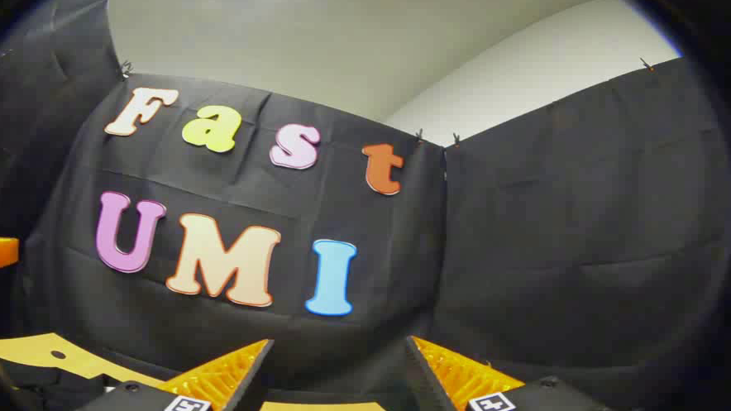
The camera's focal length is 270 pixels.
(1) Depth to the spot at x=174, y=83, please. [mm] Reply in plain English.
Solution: Somewhere near 948 millimeters.
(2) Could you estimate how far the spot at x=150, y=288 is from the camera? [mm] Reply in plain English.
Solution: Looks like 631 millimeters.
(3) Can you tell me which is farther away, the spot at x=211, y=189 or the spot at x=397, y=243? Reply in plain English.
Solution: The spot at x=397, y=243 is the farther one.
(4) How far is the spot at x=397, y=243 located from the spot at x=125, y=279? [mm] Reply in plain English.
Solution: Straight line: 998 millimeters.
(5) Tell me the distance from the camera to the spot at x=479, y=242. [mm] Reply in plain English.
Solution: I'd estimate 947 millimeters.
